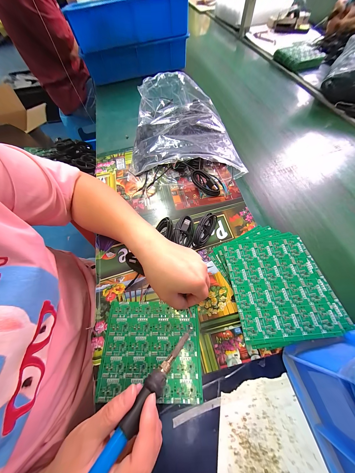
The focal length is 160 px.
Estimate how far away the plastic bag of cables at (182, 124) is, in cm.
40.8
